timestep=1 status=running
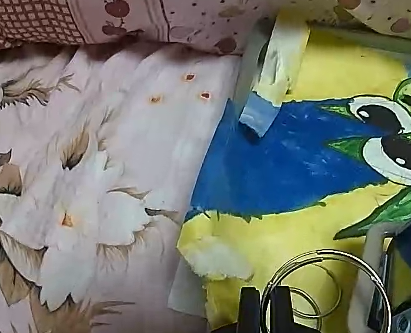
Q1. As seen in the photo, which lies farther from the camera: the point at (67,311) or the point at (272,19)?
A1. point at (272,19)

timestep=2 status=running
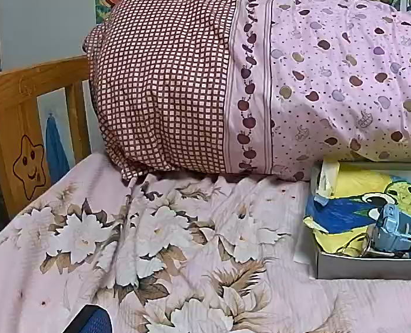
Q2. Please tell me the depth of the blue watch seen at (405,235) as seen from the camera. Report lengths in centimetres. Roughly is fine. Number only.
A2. 31

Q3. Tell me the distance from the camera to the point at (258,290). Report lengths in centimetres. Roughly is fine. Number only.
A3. 34

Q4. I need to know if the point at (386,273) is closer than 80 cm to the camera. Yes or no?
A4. yes

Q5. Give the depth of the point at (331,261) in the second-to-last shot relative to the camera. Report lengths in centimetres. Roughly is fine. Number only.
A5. 16

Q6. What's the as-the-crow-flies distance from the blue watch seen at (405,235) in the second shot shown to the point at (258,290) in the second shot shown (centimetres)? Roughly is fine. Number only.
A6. 16

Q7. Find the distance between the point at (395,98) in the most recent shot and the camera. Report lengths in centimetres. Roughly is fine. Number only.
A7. 47

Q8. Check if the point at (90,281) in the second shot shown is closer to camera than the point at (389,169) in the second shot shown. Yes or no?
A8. yes

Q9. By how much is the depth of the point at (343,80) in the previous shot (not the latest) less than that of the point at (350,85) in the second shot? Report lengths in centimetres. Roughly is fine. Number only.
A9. 23

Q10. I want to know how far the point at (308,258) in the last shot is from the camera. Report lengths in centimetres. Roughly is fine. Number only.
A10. 38

